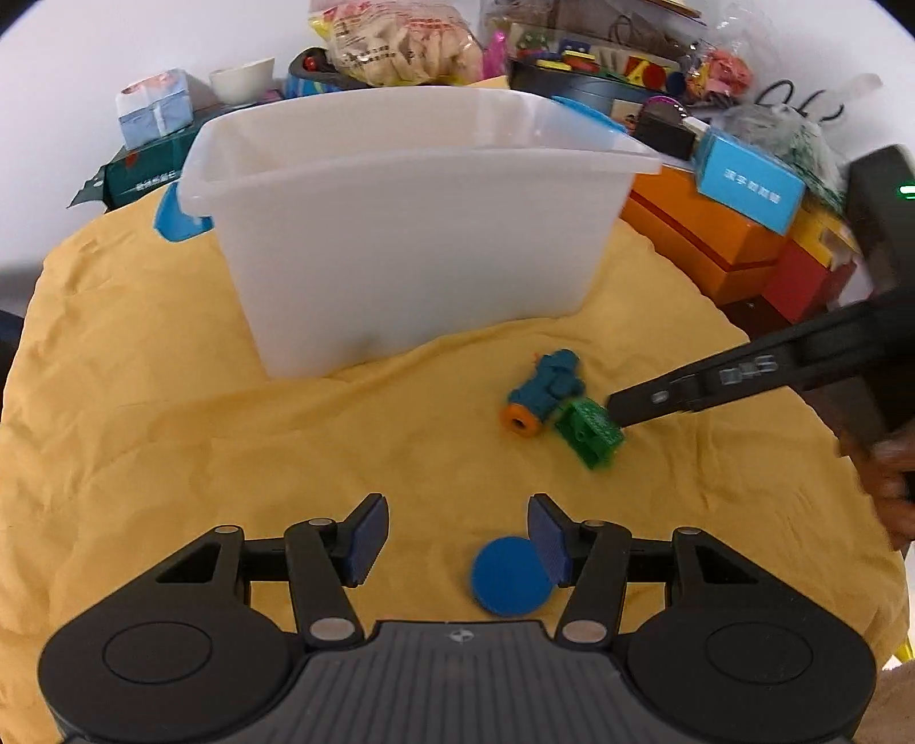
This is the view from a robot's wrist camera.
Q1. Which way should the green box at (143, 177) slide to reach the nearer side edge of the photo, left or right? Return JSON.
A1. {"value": "left"}

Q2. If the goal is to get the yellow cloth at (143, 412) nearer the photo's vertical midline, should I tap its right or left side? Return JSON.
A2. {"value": "left"}

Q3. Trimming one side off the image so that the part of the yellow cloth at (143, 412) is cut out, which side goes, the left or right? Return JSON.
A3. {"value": "left"}

